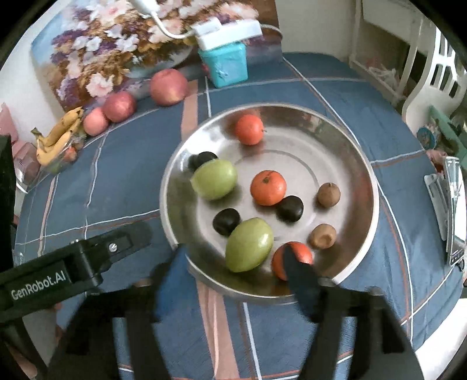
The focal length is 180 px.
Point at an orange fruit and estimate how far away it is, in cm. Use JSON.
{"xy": [268, 186], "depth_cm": 16.4}
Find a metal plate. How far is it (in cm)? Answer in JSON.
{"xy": [302, 145], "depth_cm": 20.9}
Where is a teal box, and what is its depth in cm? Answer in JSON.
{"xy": [226, 62], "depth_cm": 24.7}
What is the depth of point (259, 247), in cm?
14.2
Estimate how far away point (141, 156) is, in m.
0.246
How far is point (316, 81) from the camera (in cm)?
27.0
